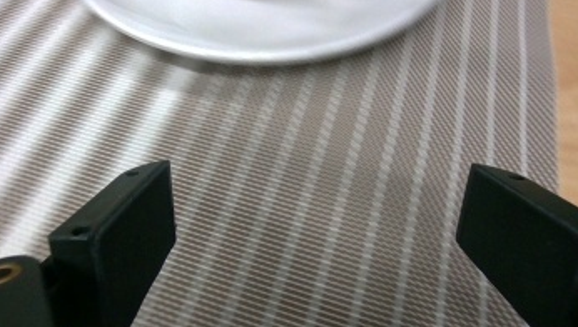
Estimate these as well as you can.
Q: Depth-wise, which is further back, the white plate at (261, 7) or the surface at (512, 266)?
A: white plate at (261, 7)
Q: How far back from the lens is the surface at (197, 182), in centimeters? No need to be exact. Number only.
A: 13
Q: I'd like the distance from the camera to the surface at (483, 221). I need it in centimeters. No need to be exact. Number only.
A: 9
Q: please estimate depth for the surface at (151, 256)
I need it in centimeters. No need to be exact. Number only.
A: 8
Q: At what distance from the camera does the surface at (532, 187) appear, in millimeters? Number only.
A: 80
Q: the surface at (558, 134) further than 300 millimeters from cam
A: No
